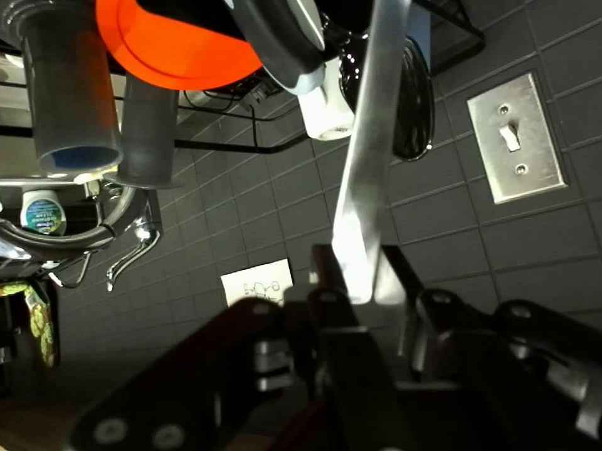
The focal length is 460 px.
<question>i need the depth for the tiled wall seen at (533, 243)
A. 0.453m
B. 0.829m</question>
<answer>A</answer>
<question>i need the depth for the point at (558, 366)
A. 0.062m
B. 0.112m
C. 0.202m</question>
<answer>B</answer>
<question>i need the depth for the light switch seen at (516, 139)
A. 0.453m
B. 1.101m
C. 0.706m</question>
<answer>A</answer>
<question>i need the depth for the point at (569, 91)
A. 0.422m
B. 0.245m</question>
<answer>A</answer>
<question>i need the depth for the point at (390, 339)
A. 0.579m
B. 0.327m</question>
<answer>A</answer>
<question>i need the depth for the point at (413, 215)
A. 0.541m
B. 0.911m</question>
<answer>A</answer>
<question>What margin of depth does the point at (5, 303) have over the point at (125, 288)?
A. 7.767m
B. 1.623m
C. 0.742m
D. 3.551m</question>
<answer>C</answer>
<question>Find the distance between the point at (217, 175) and the camera.
A. 0.486m
B. 1.345m
C. 2.237m
D. 0.808m</question>
<answer>D</answer>
